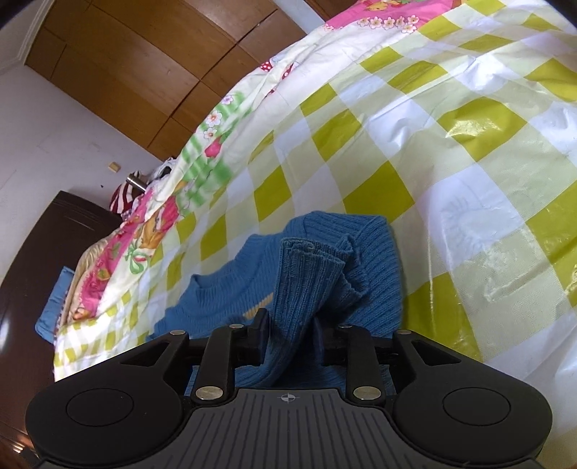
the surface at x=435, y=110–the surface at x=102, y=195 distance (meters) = 2.007
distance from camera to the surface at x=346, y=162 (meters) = 0.242
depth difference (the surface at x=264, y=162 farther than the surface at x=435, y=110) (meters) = 0.180
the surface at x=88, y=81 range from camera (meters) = 1.474
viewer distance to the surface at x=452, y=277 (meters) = 0.130
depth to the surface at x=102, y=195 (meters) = 1.552
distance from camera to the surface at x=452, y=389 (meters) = 0.053
